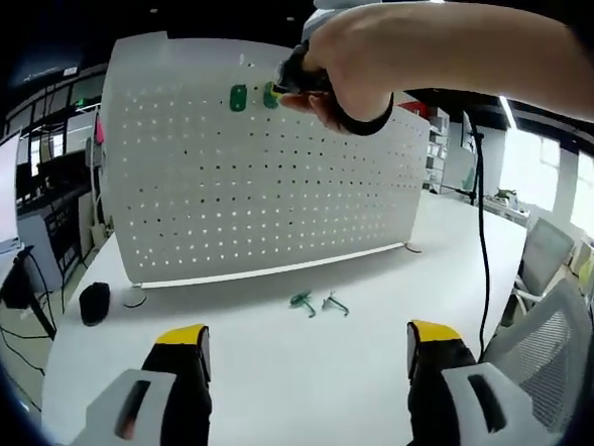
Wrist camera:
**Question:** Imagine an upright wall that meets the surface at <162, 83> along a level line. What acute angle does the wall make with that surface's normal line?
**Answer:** 90 deg

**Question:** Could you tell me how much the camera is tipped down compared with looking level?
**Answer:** 20 deg

